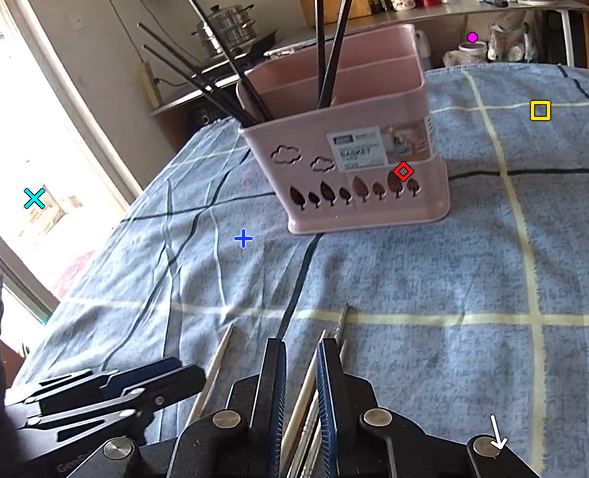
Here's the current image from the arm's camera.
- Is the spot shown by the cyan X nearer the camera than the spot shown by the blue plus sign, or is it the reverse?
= spot shown by the blue plus sign
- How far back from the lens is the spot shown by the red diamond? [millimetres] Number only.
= 254
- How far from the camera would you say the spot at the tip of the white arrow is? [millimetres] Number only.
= 60
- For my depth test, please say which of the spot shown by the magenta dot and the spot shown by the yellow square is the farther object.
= spot shown by the magenta dot
